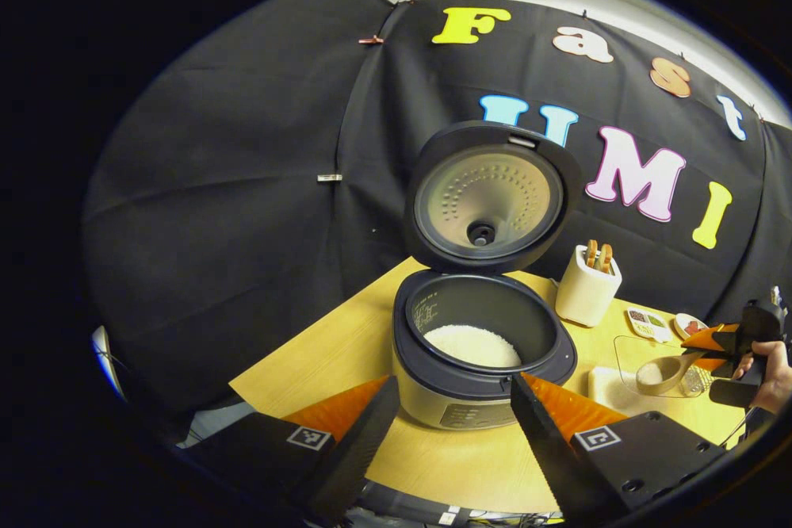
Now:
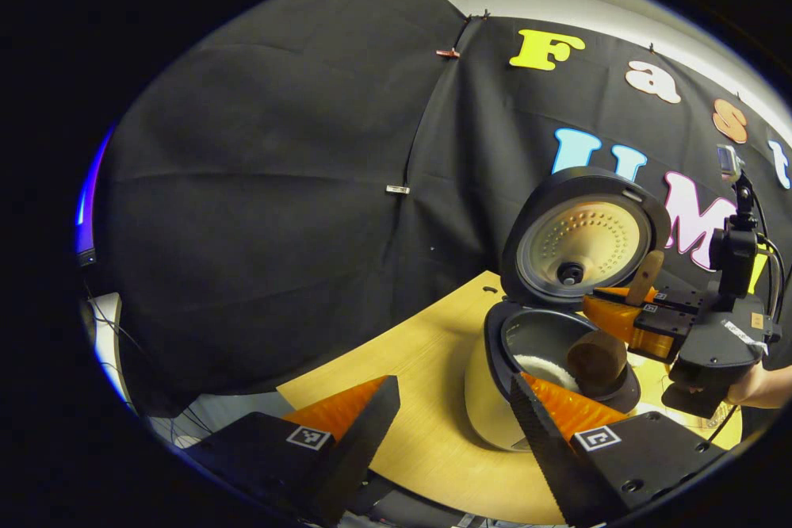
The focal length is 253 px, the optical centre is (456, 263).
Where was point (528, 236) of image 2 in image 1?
[422, 198]
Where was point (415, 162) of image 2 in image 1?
[345, 148]
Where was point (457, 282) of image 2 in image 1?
[399, 260]
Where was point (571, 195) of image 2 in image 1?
[455, 149]
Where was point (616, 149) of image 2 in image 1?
[544, 109]
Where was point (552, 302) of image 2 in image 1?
[469, 266]
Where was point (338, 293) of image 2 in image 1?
[289, 289]
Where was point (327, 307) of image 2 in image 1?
[282, 304]
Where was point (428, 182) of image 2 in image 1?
[360, 166]
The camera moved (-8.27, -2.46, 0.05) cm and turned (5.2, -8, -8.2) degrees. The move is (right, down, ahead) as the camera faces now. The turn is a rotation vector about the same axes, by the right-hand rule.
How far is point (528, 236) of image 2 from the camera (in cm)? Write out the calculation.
In image 1: (422, 198)
Lens distortion: too large to triangulate
Depth by eye ≈ 32.5 cm
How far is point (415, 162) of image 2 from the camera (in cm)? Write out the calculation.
In image 1: (345, 148)
Lens distortion: too large to triangulate
Depth by eye ≈ 90.3 cm
